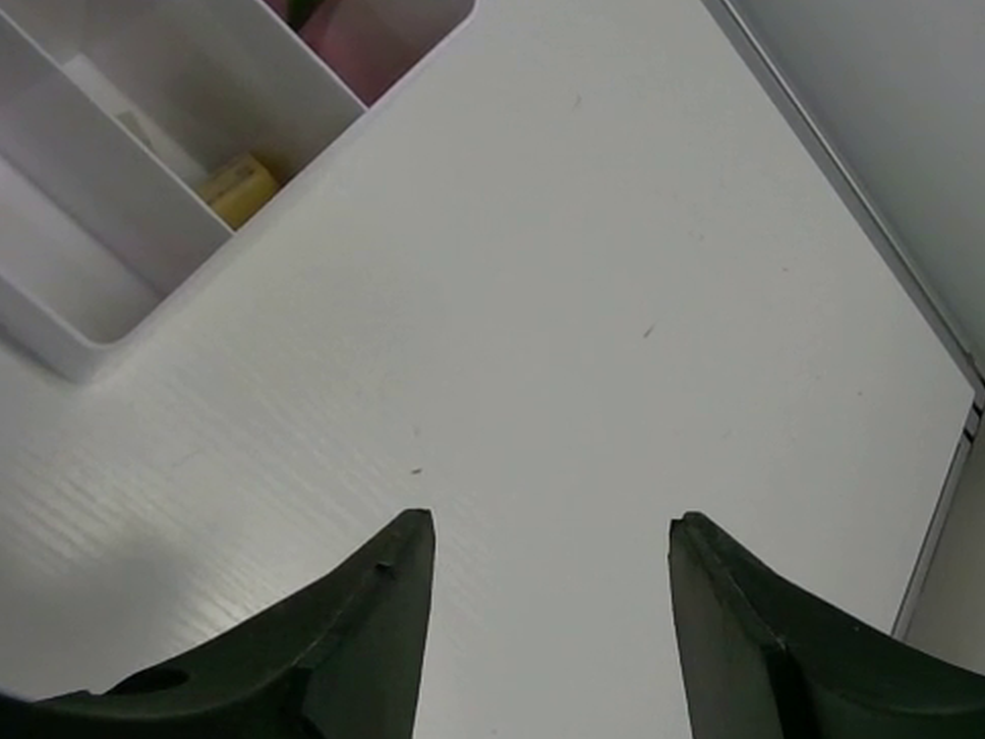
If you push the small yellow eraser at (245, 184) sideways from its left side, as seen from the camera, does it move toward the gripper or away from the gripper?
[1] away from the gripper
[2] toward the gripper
[2] toward the gripper
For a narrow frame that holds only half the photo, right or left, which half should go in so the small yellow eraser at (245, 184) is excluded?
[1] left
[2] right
[2] right
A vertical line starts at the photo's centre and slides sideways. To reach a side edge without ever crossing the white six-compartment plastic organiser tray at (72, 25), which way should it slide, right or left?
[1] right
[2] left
[1] right
